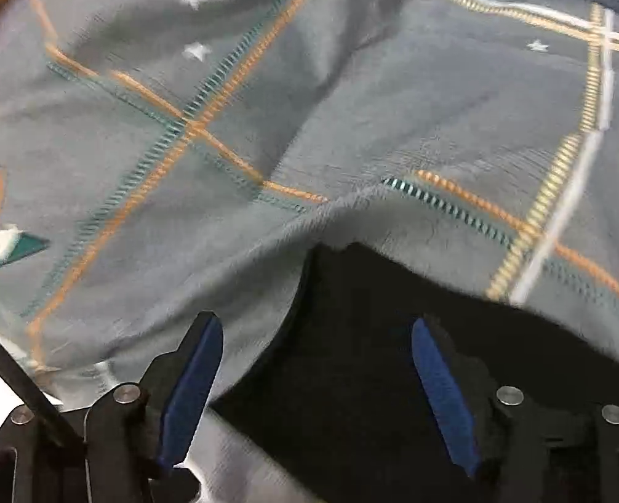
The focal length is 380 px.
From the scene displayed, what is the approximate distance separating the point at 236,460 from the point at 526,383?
140mm

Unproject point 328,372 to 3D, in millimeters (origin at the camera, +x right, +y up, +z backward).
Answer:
(8, -55, -165)

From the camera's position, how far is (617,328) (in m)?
0.123

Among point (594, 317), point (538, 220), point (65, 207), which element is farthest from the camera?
point (65, 207)

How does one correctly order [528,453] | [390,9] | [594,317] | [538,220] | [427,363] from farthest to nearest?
[390,9]
[538,220]
[594,317]
[427,363]
[528,453]

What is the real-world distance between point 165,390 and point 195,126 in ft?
0.534

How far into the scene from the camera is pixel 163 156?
0.655 feet

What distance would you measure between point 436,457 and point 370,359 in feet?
0.173

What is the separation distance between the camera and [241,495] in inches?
6.35

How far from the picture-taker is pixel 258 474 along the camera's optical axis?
163 mm

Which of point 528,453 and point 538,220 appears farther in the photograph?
point 538,220

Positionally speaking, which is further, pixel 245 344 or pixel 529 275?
pixel 245 344

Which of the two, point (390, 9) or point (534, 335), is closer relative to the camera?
point (534, 335)

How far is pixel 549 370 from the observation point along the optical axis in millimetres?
129

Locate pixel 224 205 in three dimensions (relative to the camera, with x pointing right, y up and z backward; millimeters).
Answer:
(-51, 27, -220)

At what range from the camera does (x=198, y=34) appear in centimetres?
18.9

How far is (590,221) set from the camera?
14.1 cm

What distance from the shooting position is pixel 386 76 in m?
0.226

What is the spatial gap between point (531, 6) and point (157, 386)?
322 millimetres

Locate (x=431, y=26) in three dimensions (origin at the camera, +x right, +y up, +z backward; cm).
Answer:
(8.8, 15.9, -22.7)

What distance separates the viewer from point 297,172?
0.223 meters

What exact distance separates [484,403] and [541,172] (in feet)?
0.428

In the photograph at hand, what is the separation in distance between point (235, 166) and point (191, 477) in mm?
168
